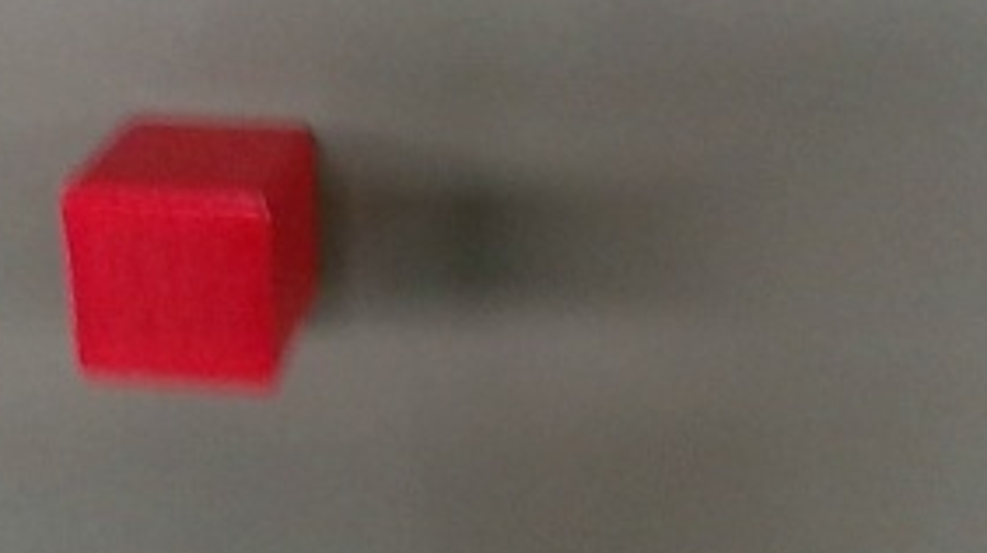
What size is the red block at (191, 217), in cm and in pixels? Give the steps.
Real span ≈ 6.5 cm
Edges: (185, 381), (196, 119)
Apparent span = √((196 − 185)² + (381 − 119)²) = 262 px
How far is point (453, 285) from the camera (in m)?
0.349
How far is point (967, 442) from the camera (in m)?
0.345
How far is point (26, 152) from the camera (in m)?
0.351
